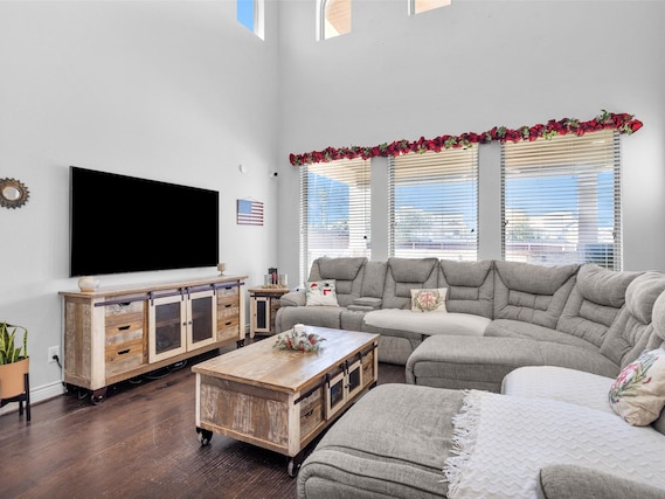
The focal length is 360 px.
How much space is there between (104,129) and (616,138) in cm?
475

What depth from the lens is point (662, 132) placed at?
3.28 m

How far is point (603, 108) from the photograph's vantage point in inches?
137

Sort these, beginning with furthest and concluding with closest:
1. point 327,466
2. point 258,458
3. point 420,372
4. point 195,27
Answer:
1. point 195,27
2. point 420,372
3. point 258,458
4. point 327,466

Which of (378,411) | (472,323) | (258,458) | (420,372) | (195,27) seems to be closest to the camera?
(378,411)

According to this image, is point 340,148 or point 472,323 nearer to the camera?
point 472,323

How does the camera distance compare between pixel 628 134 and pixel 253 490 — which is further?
pixel 628 134

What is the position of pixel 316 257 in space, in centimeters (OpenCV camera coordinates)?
(-22, 11, 505)

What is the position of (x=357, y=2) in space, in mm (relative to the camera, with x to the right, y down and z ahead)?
(328, -3248, 4757)

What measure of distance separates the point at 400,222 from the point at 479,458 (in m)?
3.56

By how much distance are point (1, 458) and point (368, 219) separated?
3799 mm

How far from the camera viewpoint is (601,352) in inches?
91.3

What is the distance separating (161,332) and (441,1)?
480 centimetres

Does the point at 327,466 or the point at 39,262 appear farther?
the point at 39,262

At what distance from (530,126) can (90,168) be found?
4.22 meters

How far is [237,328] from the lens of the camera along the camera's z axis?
3.95 metres

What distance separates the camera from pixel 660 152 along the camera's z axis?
329 centimetres

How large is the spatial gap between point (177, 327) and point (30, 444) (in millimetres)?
1266

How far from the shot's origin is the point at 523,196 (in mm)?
3861

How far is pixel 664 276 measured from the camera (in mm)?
2119

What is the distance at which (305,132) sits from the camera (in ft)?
16.6

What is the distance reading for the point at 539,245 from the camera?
3.78m

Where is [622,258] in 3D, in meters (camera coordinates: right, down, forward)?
(2.85, 0.09, 3.44)
